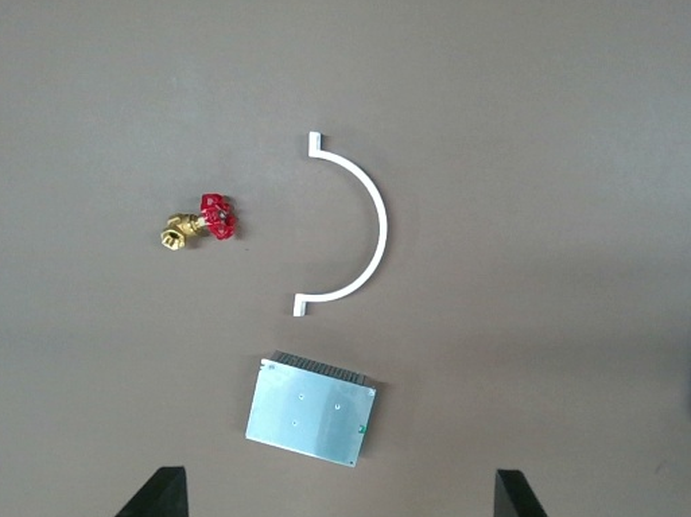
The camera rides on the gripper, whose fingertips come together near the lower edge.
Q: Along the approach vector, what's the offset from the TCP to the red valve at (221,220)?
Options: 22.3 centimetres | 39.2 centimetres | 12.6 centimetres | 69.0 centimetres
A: 39.2 centimetres
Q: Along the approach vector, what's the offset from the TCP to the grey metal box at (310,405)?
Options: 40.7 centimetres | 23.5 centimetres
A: 40.7 centimetres
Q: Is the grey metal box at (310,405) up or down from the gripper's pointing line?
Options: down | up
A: down
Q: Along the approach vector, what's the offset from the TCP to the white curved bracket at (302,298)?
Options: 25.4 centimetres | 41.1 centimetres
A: 41.1 centimetres
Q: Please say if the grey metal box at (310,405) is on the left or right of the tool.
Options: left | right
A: left
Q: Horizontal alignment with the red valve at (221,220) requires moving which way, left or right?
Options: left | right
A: left
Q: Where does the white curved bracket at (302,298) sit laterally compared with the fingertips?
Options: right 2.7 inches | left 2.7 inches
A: left 2.7 inches
